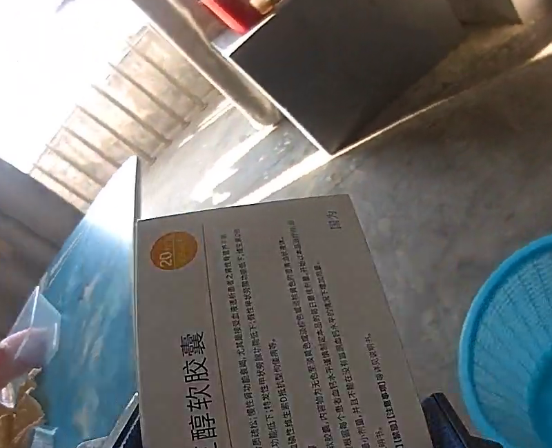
dist the surface at x=394, y=77 to the surface at x=185, y=1 - 25.5 inches.
camera range to the surface at x=402, y=87 - 42.7 inches.
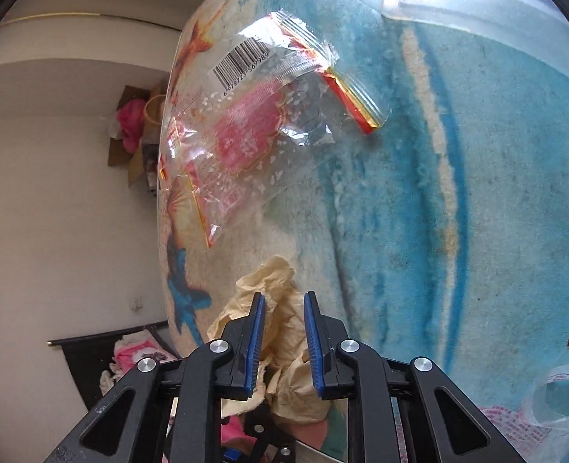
dist the surface at x=166, y=331 to the surface at x=89, y=319 - 21.2 inches.
camera range to the surface at x=89, y=319 - 40.8 inches.
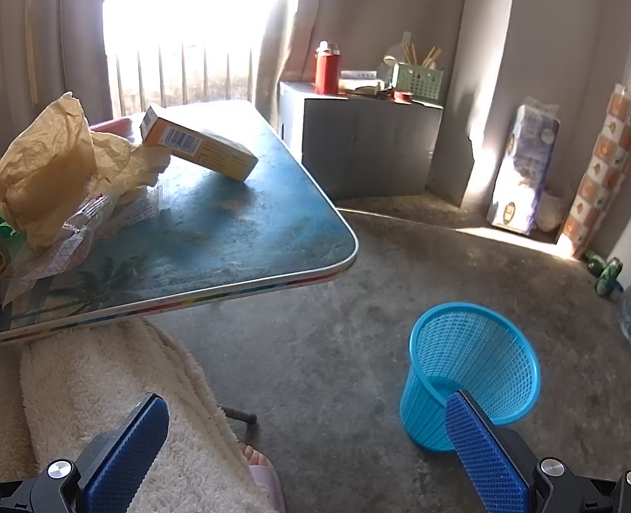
dist the surface at x=522, y=262 to the surface at x=596, y=318 - 14.5 inches.
camera range to the surface at x=40, y=140 - 7.6 inches.
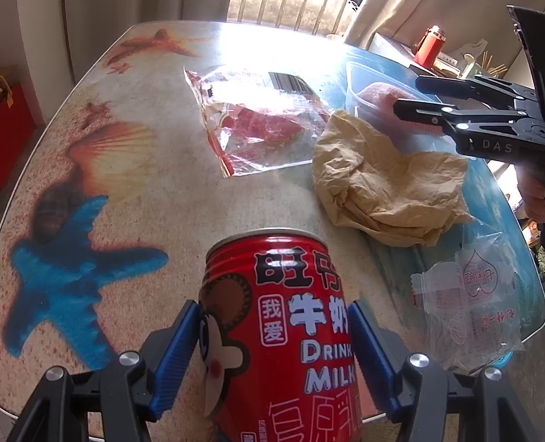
dist the surface at x=383, y=261 to the surface at x=467, y=347 - 3.7 inches.
camera range to the surface at x=195, y=11 - 30.4 inches.
